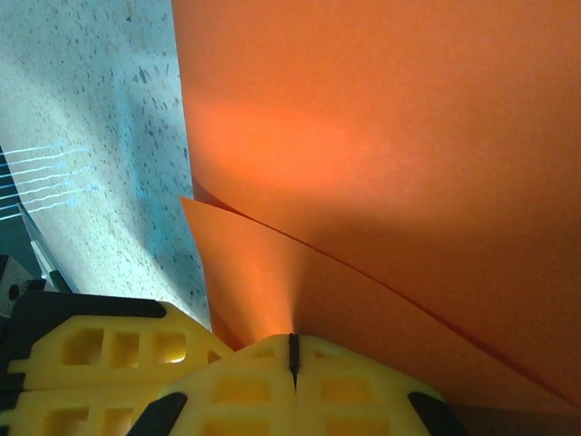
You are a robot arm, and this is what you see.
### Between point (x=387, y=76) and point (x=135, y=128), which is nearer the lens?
point (x=387, y=76)

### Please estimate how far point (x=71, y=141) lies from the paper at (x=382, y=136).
8.2 inches

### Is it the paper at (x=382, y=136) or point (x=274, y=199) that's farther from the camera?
point (x=274, y=199)

